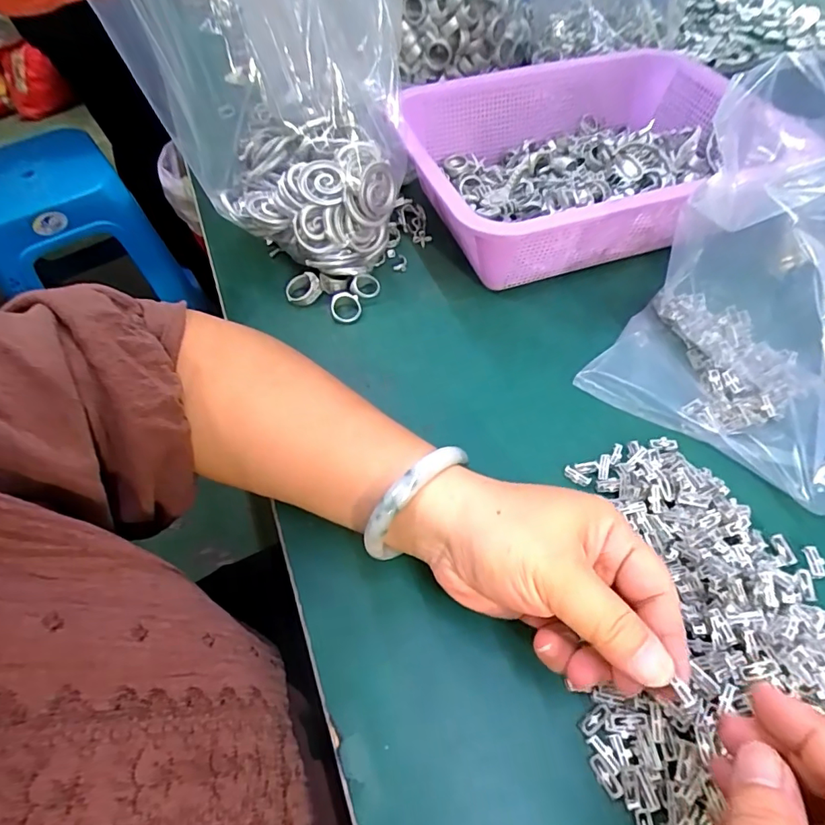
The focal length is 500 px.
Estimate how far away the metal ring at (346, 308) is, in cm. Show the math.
Edges: (346, 291), (346, 324)
Real size ≈ 2.6 cm
Apparent size = 324 − 291 = 33 px
Distance from the camera = focal length × real size ÷ apparent size = 500 × 2.6 ÷ 33 = 39.4 cm
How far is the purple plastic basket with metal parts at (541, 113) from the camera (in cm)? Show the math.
Edges: (401, 138), (727, 78)
Real size ≈ 28.5 cm
Apparent size = √((727 − 401)² + (138 − 78)²) = 331 px
Distance from the camera = focal length × real size ÷ apparent size = 500 × 28.5 ÷ 331 = 43.1 cm
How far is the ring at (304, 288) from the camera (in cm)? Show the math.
Edges: (285, 290), (323, 290)
Real size ≈ 3.0 cm
Apparent size = 323 − 285 = 38 px
Distance from the camera = focal length × real size ÷ apparent size = 500 × 3.0 ÷ 38 = 39.5 cm
